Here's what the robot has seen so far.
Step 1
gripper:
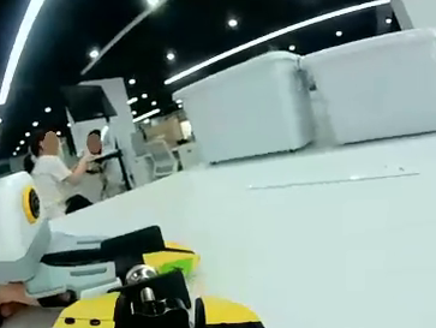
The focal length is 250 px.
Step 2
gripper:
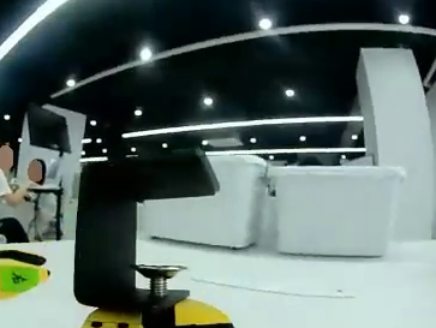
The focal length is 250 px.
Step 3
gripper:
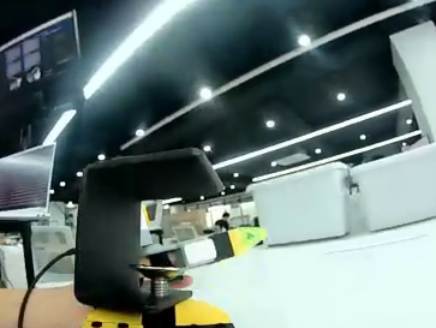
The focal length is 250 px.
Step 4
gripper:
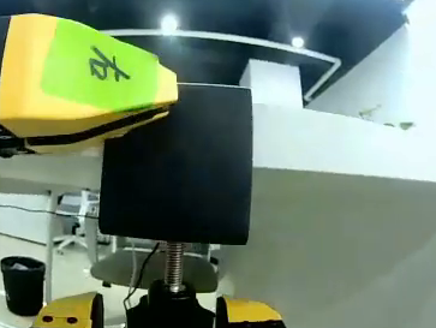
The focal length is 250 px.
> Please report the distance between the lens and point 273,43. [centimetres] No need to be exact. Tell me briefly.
306 cm, roughly.
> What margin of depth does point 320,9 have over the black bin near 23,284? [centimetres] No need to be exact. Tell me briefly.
My estimate is 159 cm.
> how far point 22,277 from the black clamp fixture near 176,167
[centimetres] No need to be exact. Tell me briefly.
Somewhere around 127 cm.
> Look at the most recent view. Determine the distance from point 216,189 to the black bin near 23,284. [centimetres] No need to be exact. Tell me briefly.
Somewhere around 129 cm.
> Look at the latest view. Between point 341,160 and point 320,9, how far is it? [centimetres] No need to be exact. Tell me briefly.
Estimated: 318 cm.
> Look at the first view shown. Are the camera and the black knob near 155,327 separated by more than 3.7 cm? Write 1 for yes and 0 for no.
1
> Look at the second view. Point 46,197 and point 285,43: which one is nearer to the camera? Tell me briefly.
Point 46,197 is closer.
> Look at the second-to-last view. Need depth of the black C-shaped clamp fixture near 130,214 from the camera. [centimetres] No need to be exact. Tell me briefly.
Roughly 10 cm.
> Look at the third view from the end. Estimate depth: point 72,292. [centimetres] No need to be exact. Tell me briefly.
Around 29 cm.
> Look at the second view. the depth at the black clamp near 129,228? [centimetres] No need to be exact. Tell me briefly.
10 cm.
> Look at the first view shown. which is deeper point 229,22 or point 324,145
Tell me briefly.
Point 229,22 is the farther one.
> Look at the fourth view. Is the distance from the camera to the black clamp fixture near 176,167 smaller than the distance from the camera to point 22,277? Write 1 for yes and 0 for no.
1
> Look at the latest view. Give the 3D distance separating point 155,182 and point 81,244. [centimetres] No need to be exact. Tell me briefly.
Close to 274 cm.
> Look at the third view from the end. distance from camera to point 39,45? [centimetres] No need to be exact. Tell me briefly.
267 cm.
